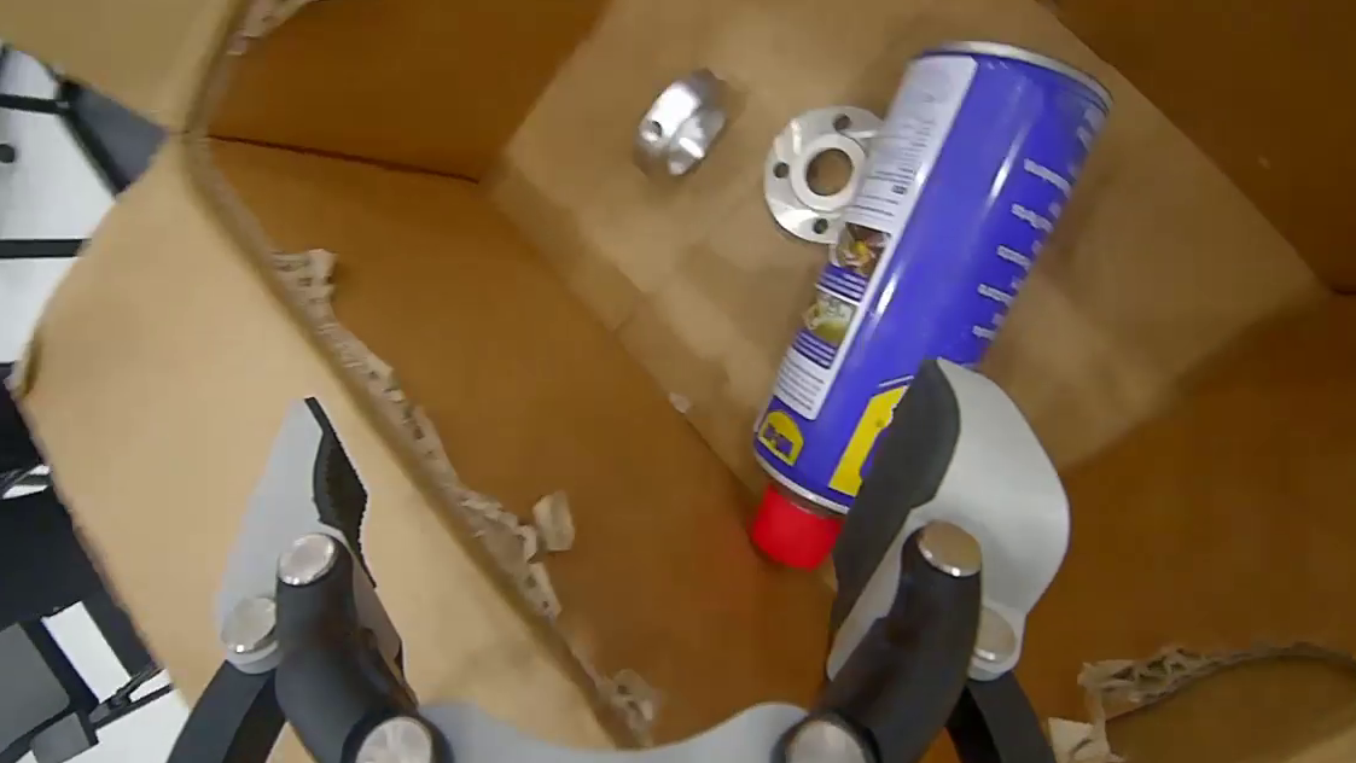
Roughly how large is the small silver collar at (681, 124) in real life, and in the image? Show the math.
Physical size ≈ 4.9 cm
Edges: (653, 168), (715, 75)
Size in the image = √((715 - 653)² + (168 - 75)²) = 112 px
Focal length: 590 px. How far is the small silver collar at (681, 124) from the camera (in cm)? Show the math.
Distance from the camera = focal length · physical size / size in the image = 590 · 4.9 / 112 = 25.8 cm
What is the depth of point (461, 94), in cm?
26.1
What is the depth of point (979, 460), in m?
0.08
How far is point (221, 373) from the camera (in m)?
0.18
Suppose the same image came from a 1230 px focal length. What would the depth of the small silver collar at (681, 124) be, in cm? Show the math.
Distance from the camera = focal length · physical size / size in the image = 1230 · 4.9 / 112 = 53.8 cm
